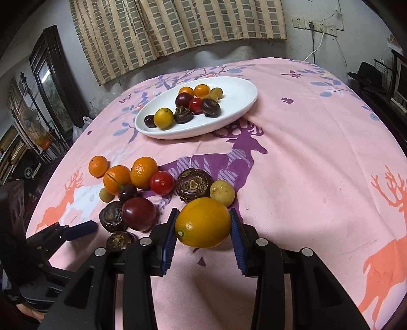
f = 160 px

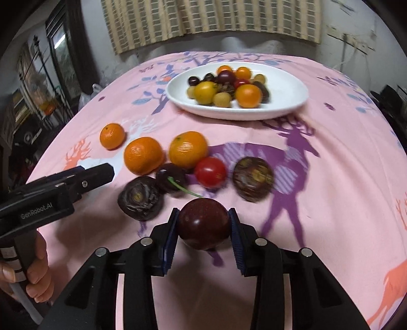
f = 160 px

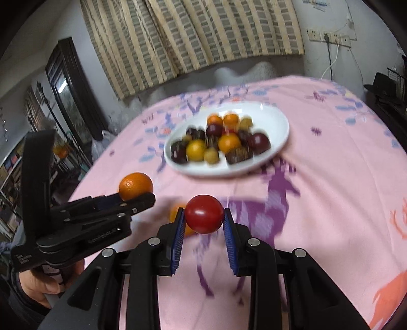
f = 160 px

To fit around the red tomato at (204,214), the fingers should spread 3.0 centimeters.
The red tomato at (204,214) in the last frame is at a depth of 10.8 centimeters.
